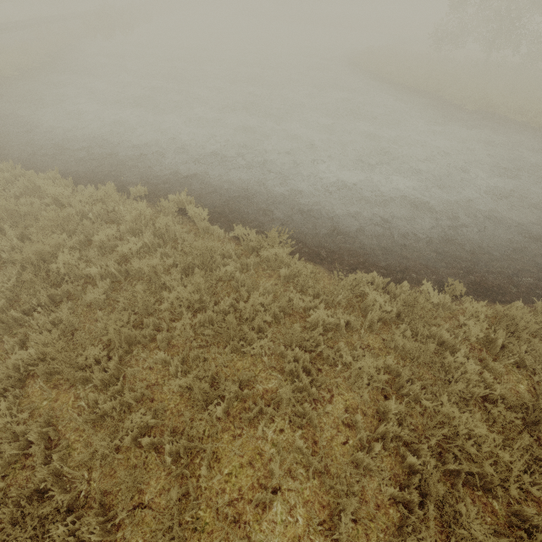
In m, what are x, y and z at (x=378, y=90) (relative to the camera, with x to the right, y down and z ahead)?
(6.60, -11.05, 16.56)

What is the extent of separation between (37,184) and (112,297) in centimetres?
430

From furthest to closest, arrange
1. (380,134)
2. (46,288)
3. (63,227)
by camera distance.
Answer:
(380,134) > (63,227) > (46,288)

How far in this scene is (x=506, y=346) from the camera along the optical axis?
4348mm

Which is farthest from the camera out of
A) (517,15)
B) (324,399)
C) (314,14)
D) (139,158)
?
(314,14)

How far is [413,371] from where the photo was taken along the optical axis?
4.15 metres

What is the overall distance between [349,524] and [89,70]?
22.6m

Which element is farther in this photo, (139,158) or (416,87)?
(416,87)

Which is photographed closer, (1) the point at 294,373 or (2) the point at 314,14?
(1) the point at 294,373

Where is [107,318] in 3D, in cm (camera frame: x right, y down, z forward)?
(-254, 73, 422)

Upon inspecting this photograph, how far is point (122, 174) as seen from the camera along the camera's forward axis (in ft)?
25.8

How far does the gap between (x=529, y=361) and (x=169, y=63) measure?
951 inches

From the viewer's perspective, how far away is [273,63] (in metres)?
20.7

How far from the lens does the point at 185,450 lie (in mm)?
3264

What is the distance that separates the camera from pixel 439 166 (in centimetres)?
959

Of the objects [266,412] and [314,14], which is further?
[314,14]

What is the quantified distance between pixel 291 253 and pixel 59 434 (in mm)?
4646

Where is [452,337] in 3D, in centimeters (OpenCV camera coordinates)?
(289, 106, 430)

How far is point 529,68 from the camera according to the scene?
20203 mm

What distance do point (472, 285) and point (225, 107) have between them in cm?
1261

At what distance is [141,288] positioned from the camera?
4.24 m
